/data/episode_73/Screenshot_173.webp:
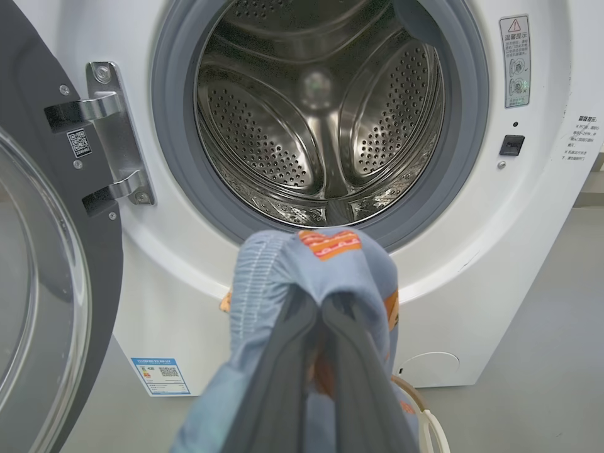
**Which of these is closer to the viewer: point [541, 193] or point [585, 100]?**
point [585, 100]

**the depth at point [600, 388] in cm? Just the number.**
51.6

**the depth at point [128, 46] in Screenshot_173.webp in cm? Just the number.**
25.8

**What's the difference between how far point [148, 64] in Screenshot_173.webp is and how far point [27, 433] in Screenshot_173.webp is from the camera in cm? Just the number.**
9.2

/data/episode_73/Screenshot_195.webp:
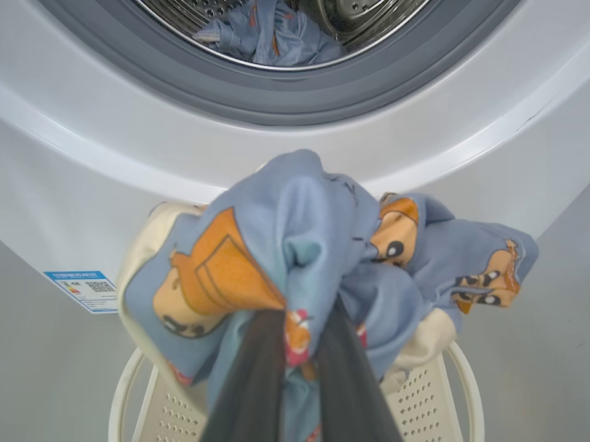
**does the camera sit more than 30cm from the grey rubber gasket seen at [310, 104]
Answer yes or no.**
No.

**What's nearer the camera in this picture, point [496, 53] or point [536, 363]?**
point [496, 53]

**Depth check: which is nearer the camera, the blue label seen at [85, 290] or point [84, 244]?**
point [84, 244]

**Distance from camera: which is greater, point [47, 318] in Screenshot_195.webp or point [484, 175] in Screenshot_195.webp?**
point [47, 318] in Screenshot_195.webp

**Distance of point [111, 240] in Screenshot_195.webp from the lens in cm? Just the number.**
28.9

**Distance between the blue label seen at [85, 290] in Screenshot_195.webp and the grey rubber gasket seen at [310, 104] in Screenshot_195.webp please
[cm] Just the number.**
33.4

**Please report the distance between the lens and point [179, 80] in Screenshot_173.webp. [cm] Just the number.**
27.3

